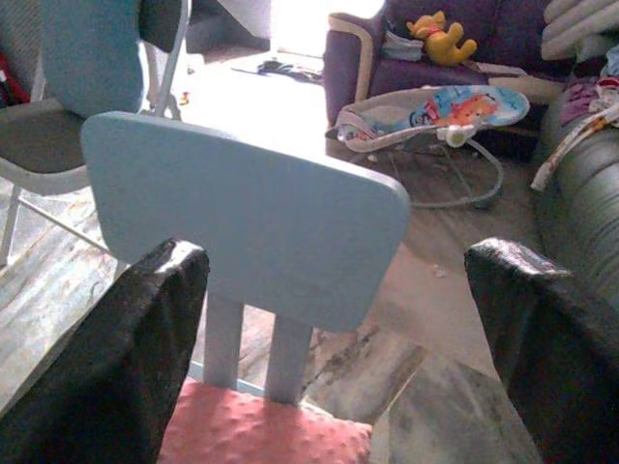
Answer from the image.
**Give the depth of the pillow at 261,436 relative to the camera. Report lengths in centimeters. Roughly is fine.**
approx. 44 cm

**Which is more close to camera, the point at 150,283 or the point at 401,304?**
the point at 150,283

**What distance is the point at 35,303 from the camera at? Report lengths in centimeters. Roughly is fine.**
approx. 98 cm

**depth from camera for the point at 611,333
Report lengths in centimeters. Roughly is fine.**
approx. 6 cm

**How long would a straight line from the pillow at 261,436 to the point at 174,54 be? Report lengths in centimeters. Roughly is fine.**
approx. 74 cm

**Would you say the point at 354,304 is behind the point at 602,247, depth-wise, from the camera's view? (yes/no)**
no

